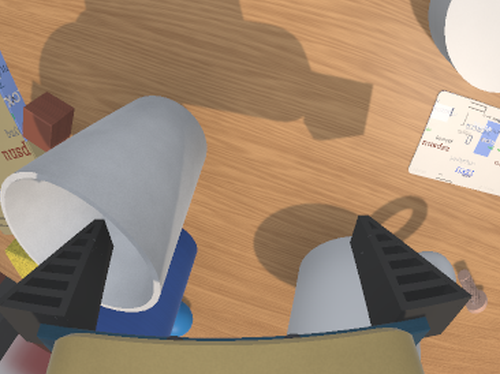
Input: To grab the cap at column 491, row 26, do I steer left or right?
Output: right
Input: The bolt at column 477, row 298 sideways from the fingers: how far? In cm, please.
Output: right: 19.1
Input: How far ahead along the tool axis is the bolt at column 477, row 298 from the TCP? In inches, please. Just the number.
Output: 0.3
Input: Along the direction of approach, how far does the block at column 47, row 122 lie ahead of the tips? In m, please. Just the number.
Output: 0.084
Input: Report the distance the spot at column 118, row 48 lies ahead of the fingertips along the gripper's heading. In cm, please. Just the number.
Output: 9.6
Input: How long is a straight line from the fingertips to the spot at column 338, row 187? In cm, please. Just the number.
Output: 9.0
